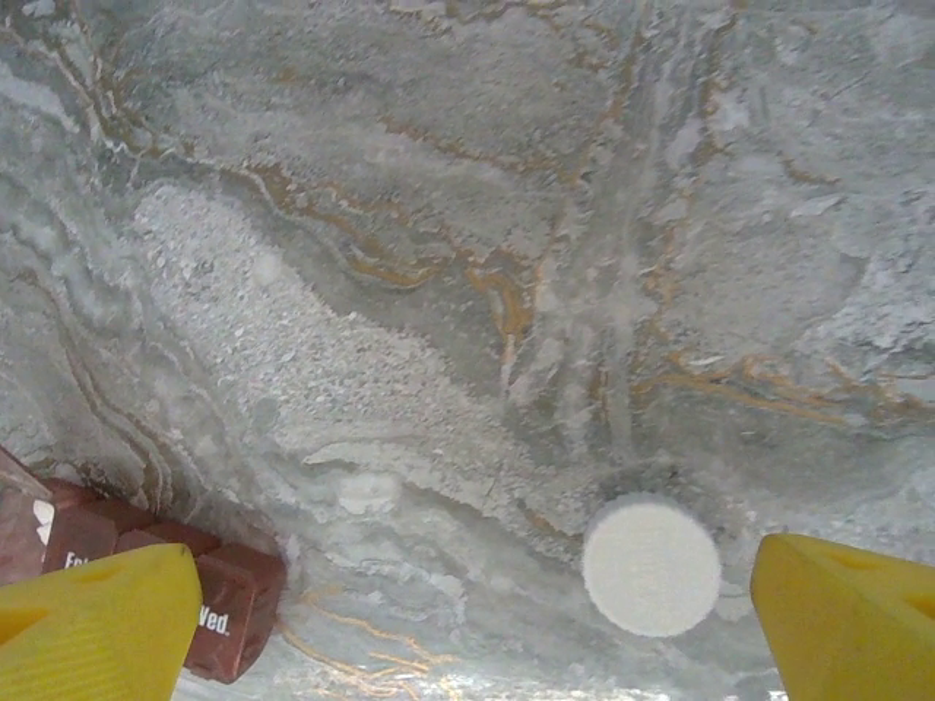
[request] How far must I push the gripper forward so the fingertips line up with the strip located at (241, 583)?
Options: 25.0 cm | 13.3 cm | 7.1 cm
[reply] 7.1 cm
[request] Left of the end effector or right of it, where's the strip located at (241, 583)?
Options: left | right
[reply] left
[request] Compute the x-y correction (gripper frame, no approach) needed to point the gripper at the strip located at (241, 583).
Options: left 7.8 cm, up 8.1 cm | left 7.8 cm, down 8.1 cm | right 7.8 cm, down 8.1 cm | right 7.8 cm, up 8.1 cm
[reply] left 7.8 cm, down 8.1 cm
